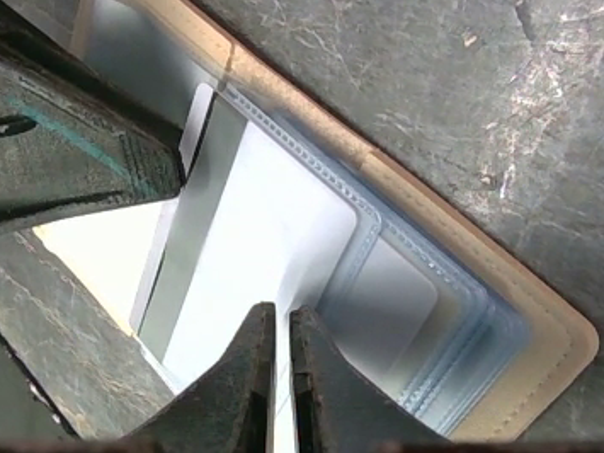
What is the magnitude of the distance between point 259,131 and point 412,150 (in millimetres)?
38

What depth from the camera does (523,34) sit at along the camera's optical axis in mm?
116

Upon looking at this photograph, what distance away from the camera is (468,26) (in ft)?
0.402

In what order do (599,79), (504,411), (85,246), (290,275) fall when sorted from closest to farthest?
(599,79)
(504,411)
(290,275)
(85,246)

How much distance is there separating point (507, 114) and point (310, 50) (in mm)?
47

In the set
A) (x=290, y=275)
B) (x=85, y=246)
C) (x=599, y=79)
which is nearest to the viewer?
(x=599, y=79)

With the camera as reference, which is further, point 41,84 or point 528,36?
point 41,84

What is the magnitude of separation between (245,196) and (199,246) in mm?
24

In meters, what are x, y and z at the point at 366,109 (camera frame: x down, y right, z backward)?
(-0.024, 0.014, -0.141)

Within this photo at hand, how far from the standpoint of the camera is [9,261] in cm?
27.6

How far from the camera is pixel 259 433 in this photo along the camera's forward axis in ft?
0.260

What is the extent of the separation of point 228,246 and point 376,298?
4.5 cm

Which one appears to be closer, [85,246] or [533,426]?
[533,426]

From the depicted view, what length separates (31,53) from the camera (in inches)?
6.37

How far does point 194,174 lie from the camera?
171 mm

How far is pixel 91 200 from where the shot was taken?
157 mm

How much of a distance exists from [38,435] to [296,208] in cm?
21.1

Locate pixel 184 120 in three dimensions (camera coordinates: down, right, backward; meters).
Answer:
(-0.027, -0.030, -0.172)

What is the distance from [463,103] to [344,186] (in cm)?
3.1

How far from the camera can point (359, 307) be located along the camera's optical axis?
146mm

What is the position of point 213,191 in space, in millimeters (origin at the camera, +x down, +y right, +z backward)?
(-9, -22, -168)

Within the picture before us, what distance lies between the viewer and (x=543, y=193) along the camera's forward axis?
4.75 inches

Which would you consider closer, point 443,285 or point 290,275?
point 443,285
